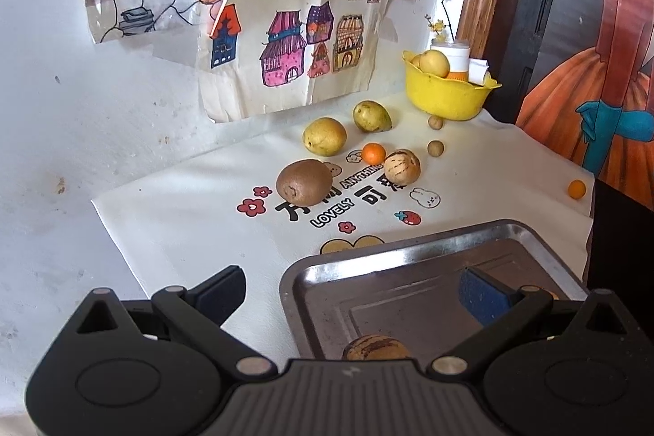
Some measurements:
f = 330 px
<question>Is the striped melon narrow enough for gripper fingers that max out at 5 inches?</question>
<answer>Yes</answer>
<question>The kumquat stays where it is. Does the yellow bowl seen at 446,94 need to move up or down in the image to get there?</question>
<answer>Down</answer>
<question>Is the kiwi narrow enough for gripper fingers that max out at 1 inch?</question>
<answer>No</answer>
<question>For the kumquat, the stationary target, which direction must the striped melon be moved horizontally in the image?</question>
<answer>Right</answer>
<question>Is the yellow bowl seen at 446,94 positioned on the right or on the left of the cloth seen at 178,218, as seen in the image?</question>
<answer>Right</answer>
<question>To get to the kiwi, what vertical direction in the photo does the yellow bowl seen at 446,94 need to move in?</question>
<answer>Down</answer>
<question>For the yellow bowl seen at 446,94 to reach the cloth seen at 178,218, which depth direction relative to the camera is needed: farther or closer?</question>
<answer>Closer</answer>
